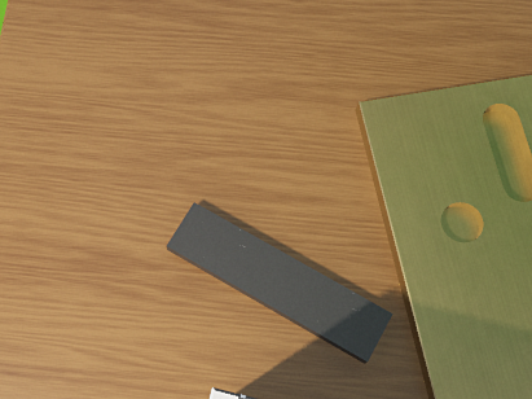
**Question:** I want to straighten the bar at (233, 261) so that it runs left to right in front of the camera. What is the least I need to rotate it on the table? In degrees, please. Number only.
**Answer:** 29

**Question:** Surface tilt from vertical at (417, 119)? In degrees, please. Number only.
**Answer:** 90

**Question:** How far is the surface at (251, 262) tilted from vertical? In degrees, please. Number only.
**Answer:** 90

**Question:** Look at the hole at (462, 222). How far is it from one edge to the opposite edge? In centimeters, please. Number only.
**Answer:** 1.7

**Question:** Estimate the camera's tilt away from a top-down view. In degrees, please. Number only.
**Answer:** 20

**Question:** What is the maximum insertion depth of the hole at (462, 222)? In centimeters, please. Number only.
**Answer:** 0.5

